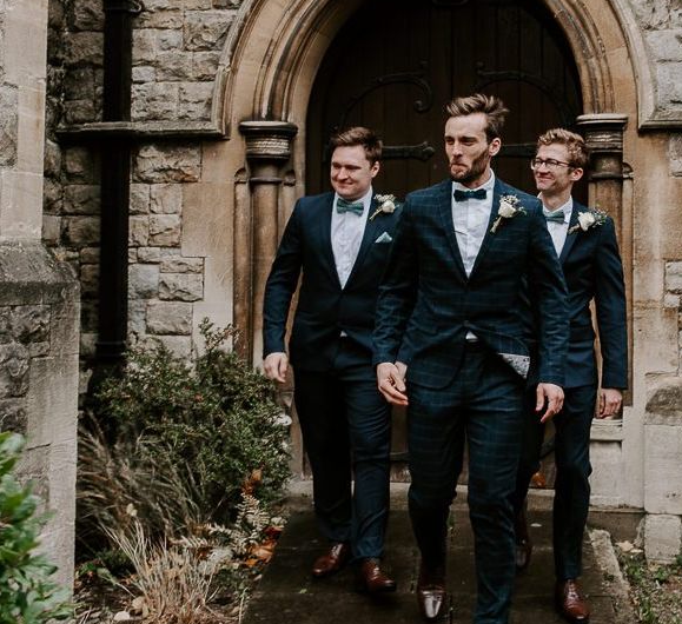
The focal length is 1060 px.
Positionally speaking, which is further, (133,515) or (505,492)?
(133,515)

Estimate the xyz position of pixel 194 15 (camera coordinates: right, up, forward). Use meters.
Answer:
(-0.86, 1.74, 6.20)

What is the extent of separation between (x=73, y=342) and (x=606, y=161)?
9.87 ft

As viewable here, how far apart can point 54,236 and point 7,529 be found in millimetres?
4272

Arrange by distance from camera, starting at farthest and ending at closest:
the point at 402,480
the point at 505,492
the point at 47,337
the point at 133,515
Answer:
the point at 402,480, the point at 133,515, the point at 47,337, the point at 505,492

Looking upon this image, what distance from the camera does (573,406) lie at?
418 cm

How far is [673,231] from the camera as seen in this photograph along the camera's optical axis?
18.8 feet

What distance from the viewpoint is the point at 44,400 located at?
434 centimetres

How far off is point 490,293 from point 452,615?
1.35 m

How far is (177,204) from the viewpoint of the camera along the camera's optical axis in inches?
245

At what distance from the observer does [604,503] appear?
5761mm

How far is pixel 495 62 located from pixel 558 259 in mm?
2568

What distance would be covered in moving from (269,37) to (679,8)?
2.26m

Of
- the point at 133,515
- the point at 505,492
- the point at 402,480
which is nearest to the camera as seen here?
the point at 505,492

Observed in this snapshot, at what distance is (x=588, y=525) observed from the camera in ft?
18.7

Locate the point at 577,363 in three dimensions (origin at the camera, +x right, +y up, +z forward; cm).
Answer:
(92, -20, 418)

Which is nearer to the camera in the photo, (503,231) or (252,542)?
(503,231)

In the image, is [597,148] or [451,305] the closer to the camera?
[451,305]

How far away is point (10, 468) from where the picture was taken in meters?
2.36

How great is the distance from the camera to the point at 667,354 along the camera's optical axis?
5.73 meters

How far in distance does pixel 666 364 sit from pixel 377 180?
1.99 m

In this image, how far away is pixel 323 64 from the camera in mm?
6504

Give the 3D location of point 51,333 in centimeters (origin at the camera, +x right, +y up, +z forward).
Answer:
(-120, -9, 437)
